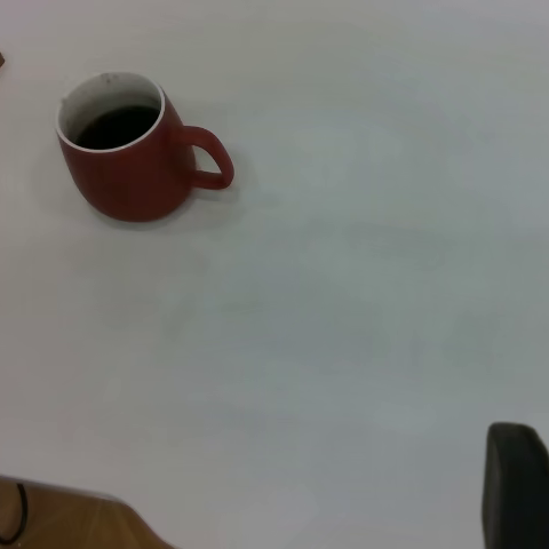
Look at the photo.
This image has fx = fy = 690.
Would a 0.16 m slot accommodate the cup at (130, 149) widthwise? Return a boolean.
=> True
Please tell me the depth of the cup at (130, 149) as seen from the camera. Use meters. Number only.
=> 0.505
